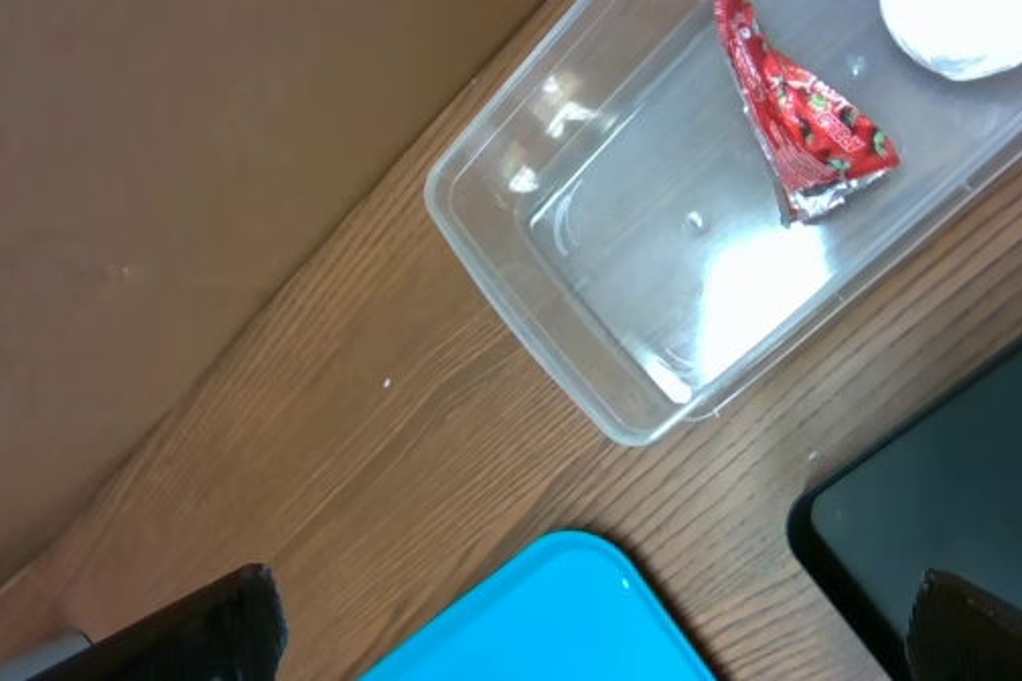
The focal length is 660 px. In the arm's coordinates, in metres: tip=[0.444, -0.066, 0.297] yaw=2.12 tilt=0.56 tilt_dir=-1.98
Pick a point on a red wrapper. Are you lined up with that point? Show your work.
Red wrapper: at (830, 150)
Spot straight below the gripper: (775, 431)
Error right in the image ≈ 0.031 m
Error up in the image ≈ 0.156 m
Image right, in the arm's axes = (cos(yaw), sin(yaw)) = (cos(2.12), sin(2.12)) = (-0.522, 0.853)
Image up, in the arm's axes = (-sin(yaw), cos(yaw)) = (-0.853, -0.522)
Move = error right · image right + error up · image up = 0.031 · (-0.522, 0.853) + 0.156 · (-0.853, -0.522) = (-0.149, -0.055) m
Goal = tip + move = (0.444, -0.066) + (-0.149, -0.055) = (0.295, -0.121) m
Length of the move = √((-0.149)² + (-0.055)²) = 0.159 m
Lined up (within 0.02 m)? 0.159 ≥ 0.02, so no
